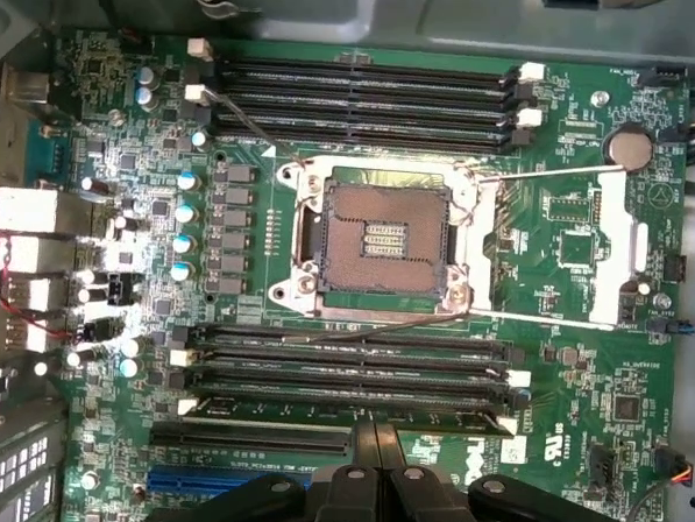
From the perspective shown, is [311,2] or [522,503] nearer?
[522,503]

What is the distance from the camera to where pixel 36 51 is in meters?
0.20

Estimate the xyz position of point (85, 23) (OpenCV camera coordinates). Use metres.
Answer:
(-0.122, -0.111, 0.211)

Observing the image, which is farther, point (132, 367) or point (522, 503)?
point (132, 367)

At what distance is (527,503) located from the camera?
0.303 ft

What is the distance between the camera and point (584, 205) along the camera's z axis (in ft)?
0.72

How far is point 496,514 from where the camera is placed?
0.09 metres

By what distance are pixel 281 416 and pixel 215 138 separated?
0.13m

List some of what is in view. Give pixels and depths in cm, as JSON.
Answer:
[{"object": "open CPU socket", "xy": [376, 237], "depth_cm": 21.6}, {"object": "ram", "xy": [458, 421], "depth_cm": 20.1}]

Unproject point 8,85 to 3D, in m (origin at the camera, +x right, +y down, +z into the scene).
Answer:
(-0.141, -0.073, 0.187)

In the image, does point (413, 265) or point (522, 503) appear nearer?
point (522, 503)

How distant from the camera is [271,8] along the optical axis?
202 mm

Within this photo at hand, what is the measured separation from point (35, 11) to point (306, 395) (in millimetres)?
189

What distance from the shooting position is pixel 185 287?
0.21 m

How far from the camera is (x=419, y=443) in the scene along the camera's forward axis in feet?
0.71

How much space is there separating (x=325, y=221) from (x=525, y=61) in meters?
0.12

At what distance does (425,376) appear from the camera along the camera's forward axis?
0.21 metres

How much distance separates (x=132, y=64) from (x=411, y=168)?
14.2cm
